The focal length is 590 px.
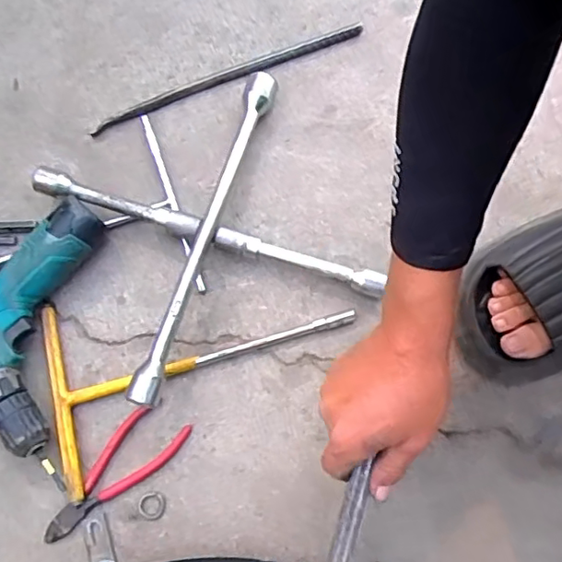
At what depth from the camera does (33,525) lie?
1.684 ft

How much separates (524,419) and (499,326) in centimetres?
8.9

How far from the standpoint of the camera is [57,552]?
1.665 feet

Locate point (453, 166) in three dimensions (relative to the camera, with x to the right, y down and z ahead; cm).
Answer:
(10.4, -6.9, 35.3)

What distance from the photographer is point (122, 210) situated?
1.824 feet

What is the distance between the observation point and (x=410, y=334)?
36.9 centimetres

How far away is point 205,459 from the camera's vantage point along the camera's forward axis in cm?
52.7

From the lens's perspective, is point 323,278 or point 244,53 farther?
point 244,53

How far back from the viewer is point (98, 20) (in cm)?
62.9

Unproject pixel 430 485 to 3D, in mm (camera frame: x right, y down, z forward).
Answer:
(133, 182, 522)

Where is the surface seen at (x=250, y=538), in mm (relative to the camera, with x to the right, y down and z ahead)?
(-27, 224, 511)

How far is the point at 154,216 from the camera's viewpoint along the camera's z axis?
0.550 m

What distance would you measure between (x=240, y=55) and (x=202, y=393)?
0.351m

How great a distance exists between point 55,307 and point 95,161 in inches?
5.97

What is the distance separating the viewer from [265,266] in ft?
1.831

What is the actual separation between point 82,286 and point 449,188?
1.186 feet

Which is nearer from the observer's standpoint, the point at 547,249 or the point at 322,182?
the point at 547,249

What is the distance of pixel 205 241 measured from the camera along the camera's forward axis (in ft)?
1.764

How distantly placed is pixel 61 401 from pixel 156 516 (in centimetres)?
13.2

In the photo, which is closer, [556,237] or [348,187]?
[556,237]

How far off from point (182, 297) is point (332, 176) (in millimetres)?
197
